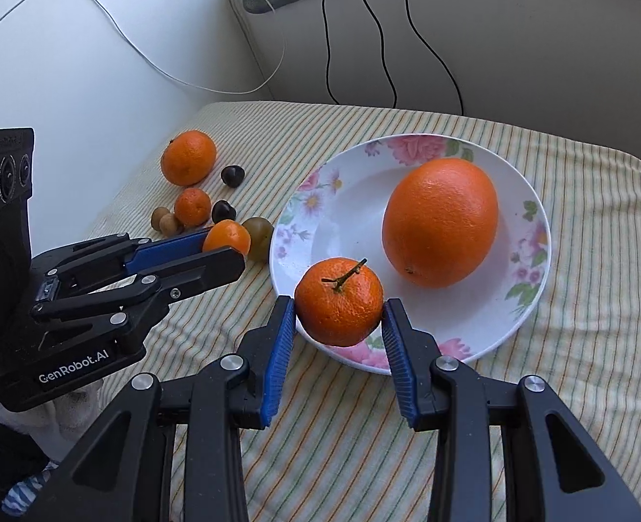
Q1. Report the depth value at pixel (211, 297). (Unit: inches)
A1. Approximately 9 inches

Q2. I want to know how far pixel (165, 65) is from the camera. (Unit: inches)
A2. Approximately 15 inches

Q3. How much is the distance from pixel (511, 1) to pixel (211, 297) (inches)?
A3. Approximately 18 inches

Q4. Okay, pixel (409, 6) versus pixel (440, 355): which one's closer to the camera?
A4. Pixel (440, 355)

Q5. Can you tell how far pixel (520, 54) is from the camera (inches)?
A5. Approximately 10 inches

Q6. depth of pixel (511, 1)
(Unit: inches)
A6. Approximately 8 inches

